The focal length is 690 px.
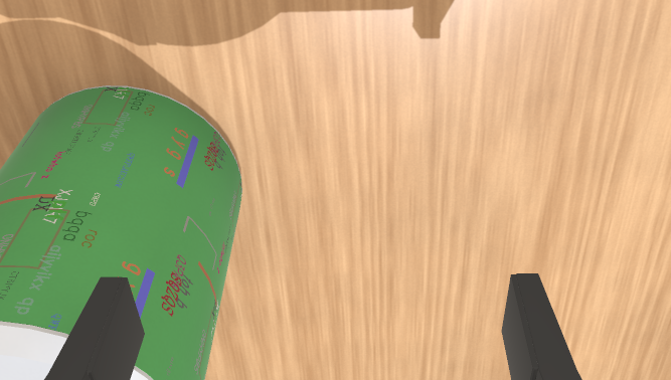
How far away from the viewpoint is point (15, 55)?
22.2 centimetres

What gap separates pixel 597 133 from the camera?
0.769 feet

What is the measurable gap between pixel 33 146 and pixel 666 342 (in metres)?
0.260

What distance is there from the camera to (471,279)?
0.275 metres

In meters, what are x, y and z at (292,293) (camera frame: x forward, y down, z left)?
(0.280, 0.042, 0.017)

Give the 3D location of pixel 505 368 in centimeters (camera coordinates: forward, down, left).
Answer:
(30.6, 8.0, -7.6)

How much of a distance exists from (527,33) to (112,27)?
0.420 ft

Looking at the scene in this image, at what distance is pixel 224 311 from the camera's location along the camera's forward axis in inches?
11.29

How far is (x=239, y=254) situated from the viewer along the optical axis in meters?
0.269

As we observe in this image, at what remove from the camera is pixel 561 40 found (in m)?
0.215

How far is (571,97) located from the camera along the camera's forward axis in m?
0.227

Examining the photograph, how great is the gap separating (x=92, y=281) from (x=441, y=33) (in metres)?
0.126

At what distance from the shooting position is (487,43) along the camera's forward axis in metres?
0.216

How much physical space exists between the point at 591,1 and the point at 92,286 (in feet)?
0.530

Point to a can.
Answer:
(73, 229)
